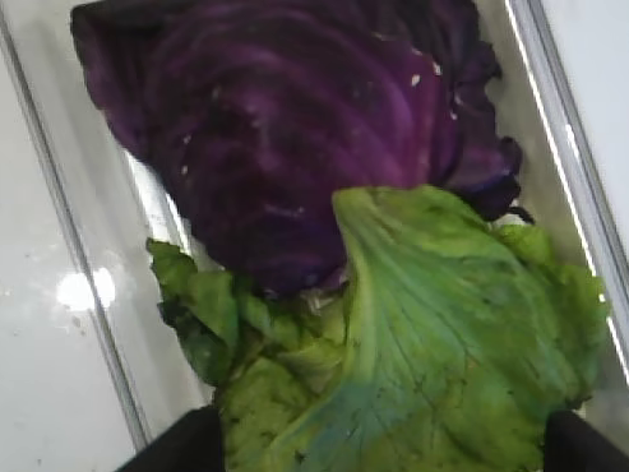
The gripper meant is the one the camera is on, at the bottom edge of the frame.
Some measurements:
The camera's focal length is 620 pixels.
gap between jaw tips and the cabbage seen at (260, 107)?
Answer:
Roughly 98 mm
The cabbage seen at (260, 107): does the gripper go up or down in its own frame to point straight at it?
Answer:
Up
